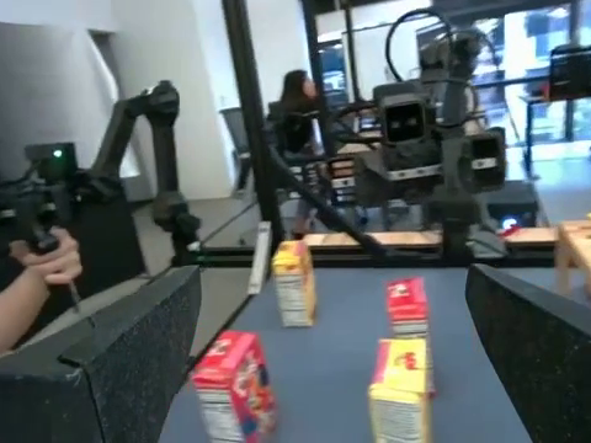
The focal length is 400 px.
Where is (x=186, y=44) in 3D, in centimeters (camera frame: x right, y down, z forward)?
(-99.2, -161.5, 360.4)

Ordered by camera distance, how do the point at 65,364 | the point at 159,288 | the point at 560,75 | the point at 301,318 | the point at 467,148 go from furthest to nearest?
the point at 560,75 > the point at 301,318 > the point at 467,148 > the point at 159,288 > the point at 65,364

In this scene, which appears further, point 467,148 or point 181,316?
point 467,148

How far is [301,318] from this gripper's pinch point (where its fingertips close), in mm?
505

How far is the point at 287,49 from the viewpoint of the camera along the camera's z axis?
10.868ft

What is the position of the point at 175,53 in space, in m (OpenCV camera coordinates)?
(-1.109, -1.558, 3.658)

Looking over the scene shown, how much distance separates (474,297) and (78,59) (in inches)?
107.67

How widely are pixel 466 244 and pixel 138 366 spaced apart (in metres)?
0.680

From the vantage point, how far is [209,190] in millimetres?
4119

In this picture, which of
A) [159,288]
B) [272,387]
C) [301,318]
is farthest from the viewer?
[301,318]

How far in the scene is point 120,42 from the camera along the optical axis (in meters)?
3.719

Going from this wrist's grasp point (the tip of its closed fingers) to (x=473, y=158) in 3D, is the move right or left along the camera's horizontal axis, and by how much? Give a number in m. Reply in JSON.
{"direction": "right", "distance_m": 0.165}

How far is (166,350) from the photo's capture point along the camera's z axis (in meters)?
0.084

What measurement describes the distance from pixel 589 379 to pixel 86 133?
2.706 m

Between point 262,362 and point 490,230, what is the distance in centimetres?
49.7

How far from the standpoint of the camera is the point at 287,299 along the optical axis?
59.2 cm

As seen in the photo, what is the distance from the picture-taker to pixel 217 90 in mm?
3751

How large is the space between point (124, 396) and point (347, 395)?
0.435 metres

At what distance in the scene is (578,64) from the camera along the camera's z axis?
3271 millimetres

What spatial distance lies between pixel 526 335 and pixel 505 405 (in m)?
0.399

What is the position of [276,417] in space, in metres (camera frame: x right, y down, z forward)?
(-0.021, 0.223, 0.451)

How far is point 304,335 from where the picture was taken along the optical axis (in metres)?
0.576

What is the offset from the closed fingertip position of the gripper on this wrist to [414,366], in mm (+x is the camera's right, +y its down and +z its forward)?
(80, 97, 201)

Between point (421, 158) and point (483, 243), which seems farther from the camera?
point (483, 243)

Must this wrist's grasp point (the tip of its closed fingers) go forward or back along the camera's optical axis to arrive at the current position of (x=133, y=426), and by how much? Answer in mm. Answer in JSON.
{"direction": "back", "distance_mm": 37}

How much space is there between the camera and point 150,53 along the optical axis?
370.7 centimetres

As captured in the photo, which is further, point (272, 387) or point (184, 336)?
point (272, 387)
